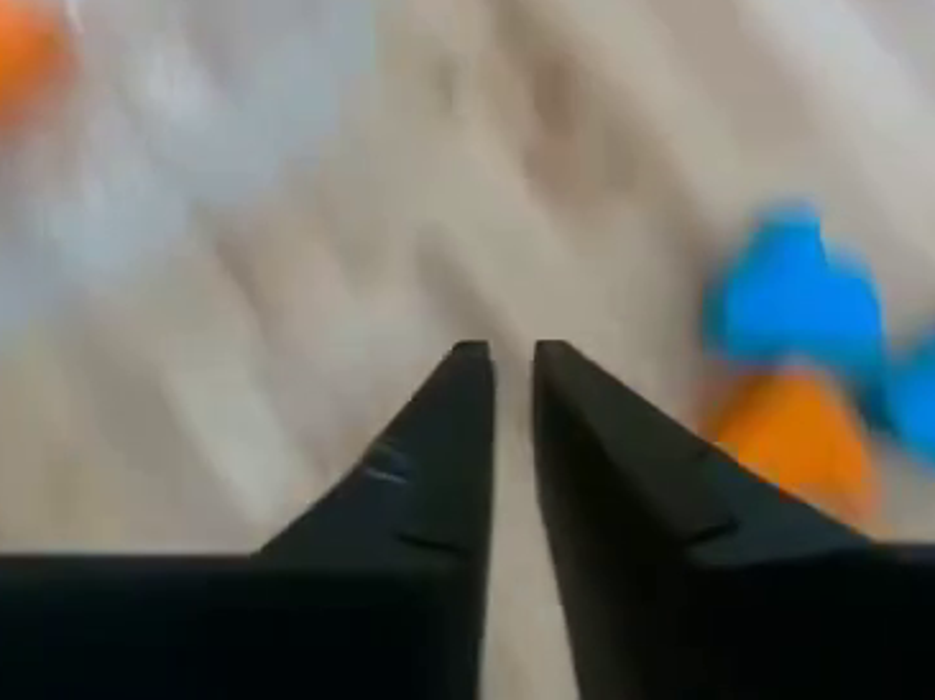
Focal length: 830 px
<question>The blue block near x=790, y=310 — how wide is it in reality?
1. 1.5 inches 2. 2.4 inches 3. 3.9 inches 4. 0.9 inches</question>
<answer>2</answer>
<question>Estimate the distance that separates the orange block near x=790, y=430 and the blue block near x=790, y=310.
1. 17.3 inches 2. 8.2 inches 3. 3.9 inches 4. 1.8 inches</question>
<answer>4</answer>
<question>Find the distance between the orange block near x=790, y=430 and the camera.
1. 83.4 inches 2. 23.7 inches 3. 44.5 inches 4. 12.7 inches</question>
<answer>4</answer>
